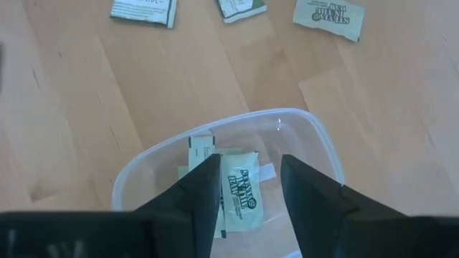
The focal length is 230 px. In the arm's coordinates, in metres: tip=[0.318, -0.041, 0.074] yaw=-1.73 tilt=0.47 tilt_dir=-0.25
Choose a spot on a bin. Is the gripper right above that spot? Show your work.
Bin: at (298, 139)
Going straight down, the gripper lands at: (239, 163)
Offset right in the image ≈ 0.053 m
Offset up in the image ≈ 0.020 m
Image right, in the arm's axes = (cos(yaw), sin(yaw)) = (cos(-1.73), sin(-1.73)) = (-0.159, -0.987)
Image up, in the arm's axes = (-sin(yaw), cos(yaw)) = (0.987, -0.159)
Move = offset right × image right + offset up × image up = 0.053 × (-0.159, -0.987) + 0.020 × (0.987, -0.159) = (0.011, -0.055) m
Target = tip + move = (0.318, -0.041) + (0.011, -0.055) = (0.329, -0.096) m
Distance to move = √(0.011² + (-0.055)²) = 0.056 m
Lined up (within 0.02 m)? 0.056 ≥ 0.02, so no
